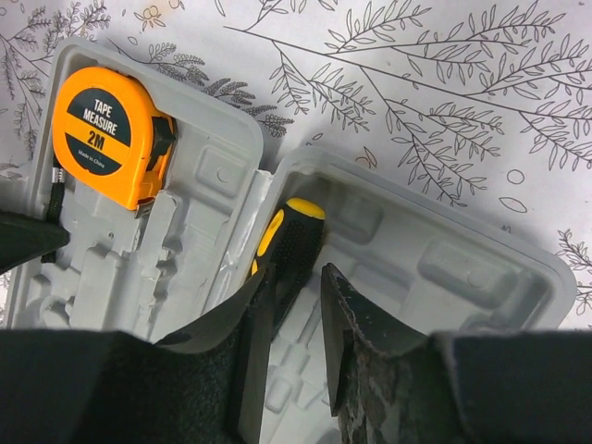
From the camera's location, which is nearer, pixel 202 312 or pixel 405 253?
pixel 405 253

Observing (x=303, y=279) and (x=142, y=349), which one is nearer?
(x=142, y=349)

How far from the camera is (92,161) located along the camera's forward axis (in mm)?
174

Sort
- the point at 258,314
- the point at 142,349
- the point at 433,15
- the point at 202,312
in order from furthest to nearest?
1. the point at 202,312
2. the point at 433,15
3. the point at 258,314
4. the point at 142,349

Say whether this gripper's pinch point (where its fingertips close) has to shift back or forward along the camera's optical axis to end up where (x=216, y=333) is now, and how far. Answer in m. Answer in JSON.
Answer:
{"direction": "back", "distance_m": 0.072}

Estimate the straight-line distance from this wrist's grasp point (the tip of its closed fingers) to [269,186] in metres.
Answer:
0.038

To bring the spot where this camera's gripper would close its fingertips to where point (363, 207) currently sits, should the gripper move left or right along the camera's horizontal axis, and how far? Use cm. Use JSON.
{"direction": "right", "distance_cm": 2.8}

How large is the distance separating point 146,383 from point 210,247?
15.0 centimetres

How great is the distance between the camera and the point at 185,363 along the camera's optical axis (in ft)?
0.142

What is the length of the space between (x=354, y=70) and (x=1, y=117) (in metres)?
0.221

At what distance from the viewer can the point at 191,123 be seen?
0.163m

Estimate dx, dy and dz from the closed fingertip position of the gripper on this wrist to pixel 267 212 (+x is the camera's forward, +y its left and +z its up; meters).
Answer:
(0.004, 0.013, 0.024)

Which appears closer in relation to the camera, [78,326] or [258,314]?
[258,314]

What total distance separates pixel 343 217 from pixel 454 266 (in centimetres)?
5.0

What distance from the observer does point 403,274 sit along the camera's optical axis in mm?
153

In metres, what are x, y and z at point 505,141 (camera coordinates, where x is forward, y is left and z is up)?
(0.144, -0.083, 0.034)

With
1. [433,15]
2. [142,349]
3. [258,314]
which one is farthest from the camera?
[433,15]

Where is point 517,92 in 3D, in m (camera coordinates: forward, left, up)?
(0.140, -0.085, 0.052)

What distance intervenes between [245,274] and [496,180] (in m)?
0.114

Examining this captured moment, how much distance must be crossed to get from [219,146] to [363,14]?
0.283 feet

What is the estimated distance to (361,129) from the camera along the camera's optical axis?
0.160 metres

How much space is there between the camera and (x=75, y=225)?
0.207 meters

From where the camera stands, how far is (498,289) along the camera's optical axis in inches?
5.65

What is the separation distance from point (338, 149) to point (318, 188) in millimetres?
21

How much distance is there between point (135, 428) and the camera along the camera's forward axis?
0.033 meters

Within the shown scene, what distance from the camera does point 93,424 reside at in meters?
0.029

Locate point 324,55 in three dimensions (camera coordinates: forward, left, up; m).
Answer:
(0.159, -0.011, 0.076)
